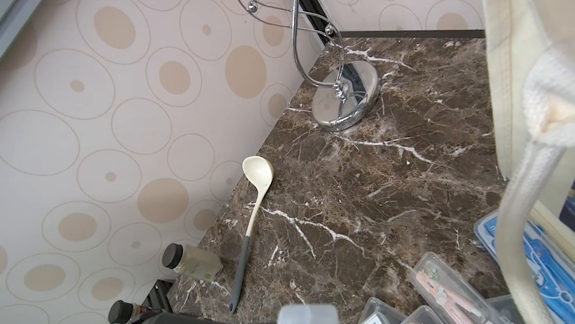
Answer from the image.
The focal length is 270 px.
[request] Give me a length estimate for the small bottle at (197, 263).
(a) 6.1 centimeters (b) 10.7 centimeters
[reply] b
